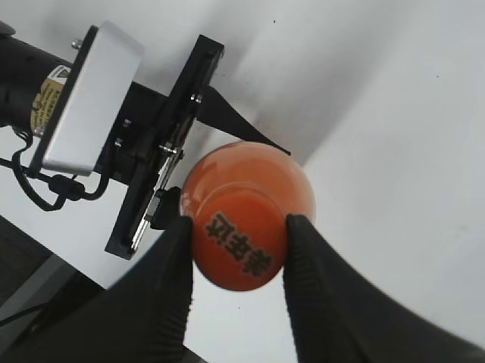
how far do my fingers have to go to hit the cap at (x=240, y=239), each way
Give it in centimeters. Use signs: + is right and down and forward.
Answer: (+0.0, -1.1, -1.2)
